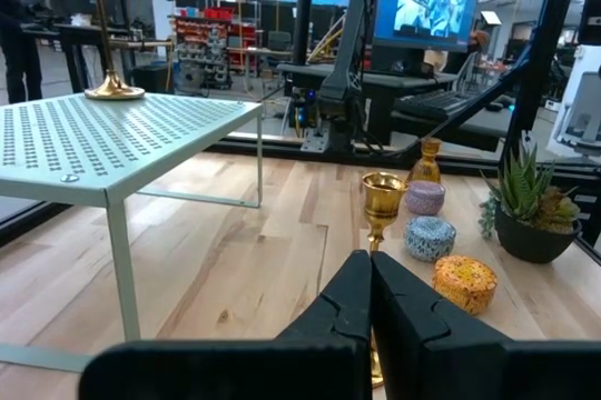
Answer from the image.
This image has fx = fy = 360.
> Could you work out how far sideways the hand has to go to line up with the orange patterned puck at pixel 463,278 in centimetres? Leave out the unit. Count right as positive.
11.7
> How far must I push the gripper forward so the fingertips line up with the orange patterned puck at pixel 463,278 in centimetres? Leave out the unit.
21.9
> On the wrist camera, does the arm need to shift up or down to be pointed dead at the orange patterned puck at pixel 463,278?
down
